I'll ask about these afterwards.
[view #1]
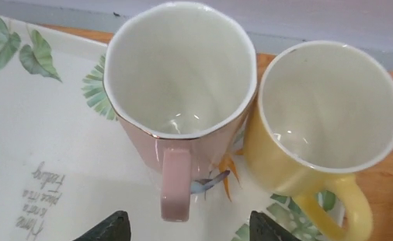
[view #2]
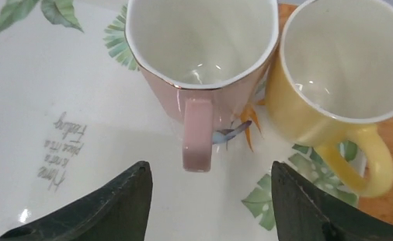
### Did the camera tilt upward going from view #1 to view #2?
no

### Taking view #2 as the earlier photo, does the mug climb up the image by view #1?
no

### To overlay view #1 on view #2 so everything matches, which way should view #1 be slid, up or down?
up

